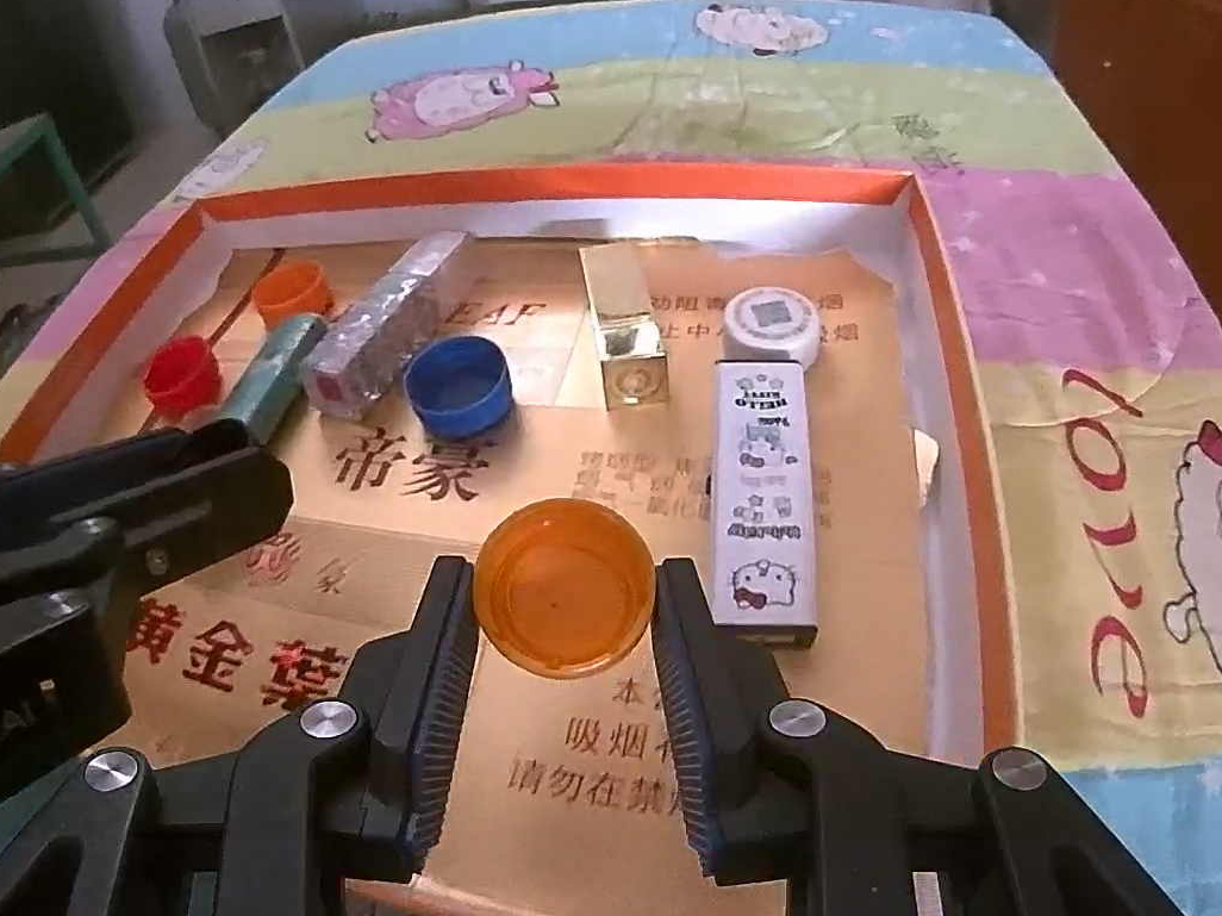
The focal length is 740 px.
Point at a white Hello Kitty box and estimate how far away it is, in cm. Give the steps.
Position in the image: (759, 473)
Edges: (711, 503), (814, 503)
Size in the image = 814 - 711 = 103 px
Real size: about 2.4 cm
Distance from the camera = focal length * real size / size in the image = 740 * 2.4 / 103 = 17.2 cm
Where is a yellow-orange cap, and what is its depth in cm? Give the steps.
Position in the image: (567, 574)
Edges: (563, 498), (563, 677)
Size in the image = 677 - 498 = 179 px
Real size: about 3.0 cm
Distance from the camera = focal length * real size / size in the image = 740 * 3.0 / 179 = 12.4 cm
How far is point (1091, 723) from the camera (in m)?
0.12
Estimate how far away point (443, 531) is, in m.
0.19
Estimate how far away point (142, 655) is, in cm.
17.5
